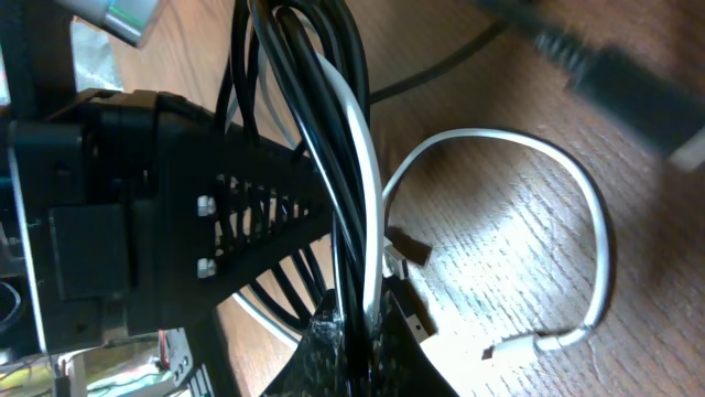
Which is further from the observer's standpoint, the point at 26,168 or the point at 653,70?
the point at 653,70

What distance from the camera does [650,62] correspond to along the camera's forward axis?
10.2 centimetres

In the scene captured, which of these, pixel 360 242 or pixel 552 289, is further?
pixel 552 289

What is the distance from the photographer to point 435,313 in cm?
15.9

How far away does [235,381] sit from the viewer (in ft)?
1.004

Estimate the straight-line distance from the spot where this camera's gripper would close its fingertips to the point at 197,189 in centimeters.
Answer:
5.8

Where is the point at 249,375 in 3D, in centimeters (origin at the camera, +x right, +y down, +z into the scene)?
(-8.1, 14.5, 28.8)

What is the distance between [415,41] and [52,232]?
5.83 inches

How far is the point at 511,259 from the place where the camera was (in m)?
0.134

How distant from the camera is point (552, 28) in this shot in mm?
120

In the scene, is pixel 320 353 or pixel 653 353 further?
pixel 653 353

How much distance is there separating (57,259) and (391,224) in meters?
0.127

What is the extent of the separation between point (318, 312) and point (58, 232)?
0.219 feet

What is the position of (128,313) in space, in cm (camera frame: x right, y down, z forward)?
(-6.4, 3.4, 10.2)

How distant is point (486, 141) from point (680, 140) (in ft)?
0.184

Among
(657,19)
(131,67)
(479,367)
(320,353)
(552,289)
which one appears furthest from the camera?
(131,67)

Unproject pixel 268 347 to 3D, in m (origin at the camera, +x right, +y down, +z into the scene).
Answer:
(-0.060, 0.112, 0.265)

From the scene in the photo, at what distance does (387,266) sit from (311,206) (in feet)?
0.199

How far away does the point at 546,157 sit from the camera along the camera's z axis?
4.86 inches

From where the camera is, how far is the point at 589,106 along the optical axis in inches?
4.48

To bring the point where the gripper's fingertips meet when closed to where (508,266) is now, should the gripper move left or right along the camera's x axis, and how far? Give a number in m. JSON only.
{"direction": "right", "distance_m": 0.061}

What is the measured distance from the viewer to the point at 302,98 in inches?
3.01

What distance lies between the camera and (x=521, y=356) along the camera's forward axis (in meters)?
0.133

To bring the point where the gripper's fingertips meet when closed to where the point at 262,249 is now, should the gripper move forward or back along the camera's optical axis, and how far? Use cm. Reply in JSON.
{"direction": "forward", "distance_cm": 3.1}

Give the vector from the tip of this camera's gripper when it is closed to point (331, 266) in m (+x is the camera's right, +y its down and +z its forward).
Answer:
(-0.010, 0.005, 0.112)

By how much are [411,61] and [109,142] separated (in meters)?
0.124

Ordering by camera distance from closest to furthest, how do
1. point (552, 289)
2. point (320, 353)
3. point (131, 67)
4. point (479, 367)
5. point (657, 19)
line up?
point (320, 353) → point (657, 19) → point (552, 289) → point (479, 367) → point (131, 67)
